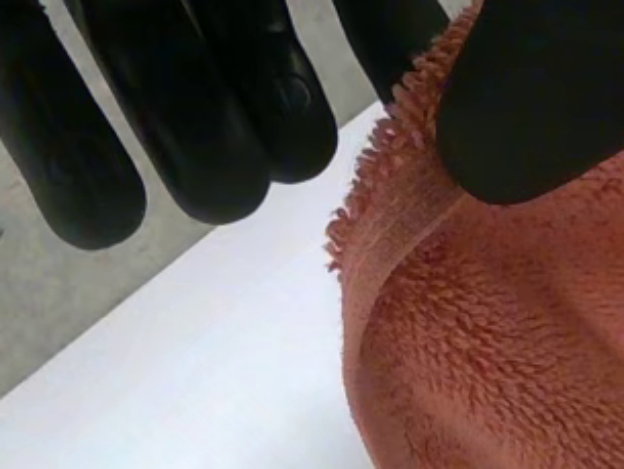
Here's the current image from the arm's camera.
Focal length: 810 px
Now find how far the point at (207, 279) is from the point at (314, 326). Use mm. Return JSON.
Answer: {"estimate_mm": 174}
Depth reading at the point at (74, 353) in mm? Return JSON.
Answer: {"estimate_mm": 602}
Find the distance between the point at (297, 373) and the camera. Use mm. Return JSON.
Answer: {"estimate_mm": 373}
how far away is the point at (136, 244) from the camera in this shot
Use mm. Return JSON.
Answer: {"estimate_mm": 637}
